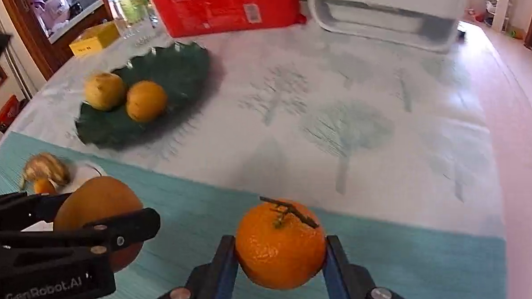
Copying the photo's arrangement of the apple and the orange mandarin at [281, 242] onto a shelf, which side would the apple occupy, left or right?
left
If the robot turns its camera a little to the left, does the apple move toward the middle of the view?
yes
